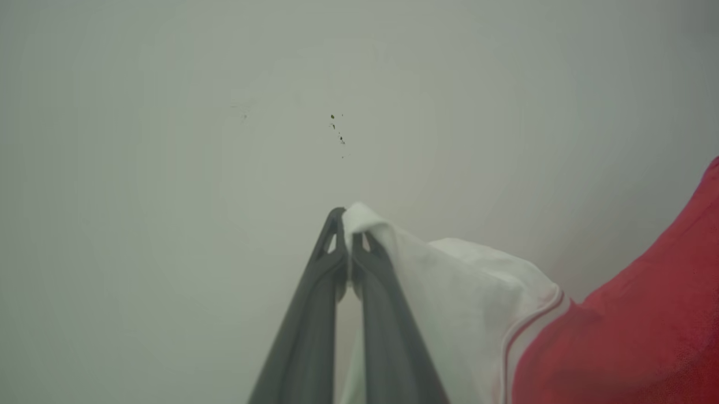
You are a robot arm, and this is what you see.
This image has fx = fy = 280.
Prompt: Please tell me the depth of the spot at pixel (156, 74) as seen from the camera. I need it in cm.
Response: 34.1

Prompt: What depth would a depth sensor at the camera report for the spot at pixel (131, 76) (cm)?
Response: 33.4

Prompt: Camera-to-spot at pixel (190, 173) range (cm)?
Response: 36.3

Prompt: What distance is the spot at pixel (305, 18) from the camera at (cm)?
Response: 36.8

Prompt: What's the distance from my viewpoint to the spot at pixel (125, 72) (cm)?
Response: 33.2

Prompt: What depth does the camera see the spot at pixel (112, 37) at (cm)?
Response: 32.2

Prompt: Range to the spot at pixel (146, 96) (cm)?
Response: 34.1

